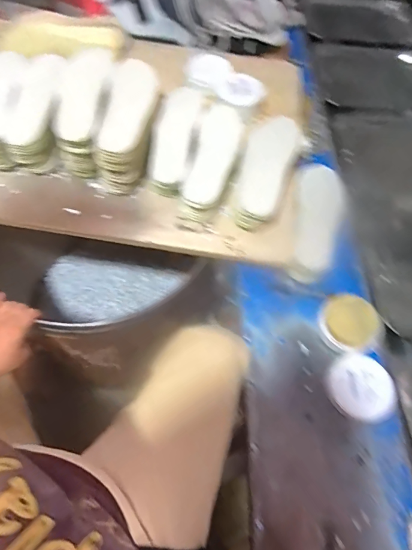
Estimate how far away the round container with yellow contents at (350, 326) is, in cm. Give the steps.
Opposite edges: (318, 322), (382, 322)
Real span: about 11.5 cm
Span in the image = 382 - 318 = 64 px
Focal length: about 340 px
Distance from the camera = focal length * real span / span in the image = 340 * 11.5 / 64 = 61.1 cm
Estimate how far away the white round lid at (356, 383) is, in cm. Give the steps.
Opposite edges: (326, 388), (395, 388)
Real span: about 11.3 cm
Span in the image = 395 - 326 = 69 px
Distance from the camera = focal length * real span / span in the image = 340 * 11.3 / 69 = 55.7 cm
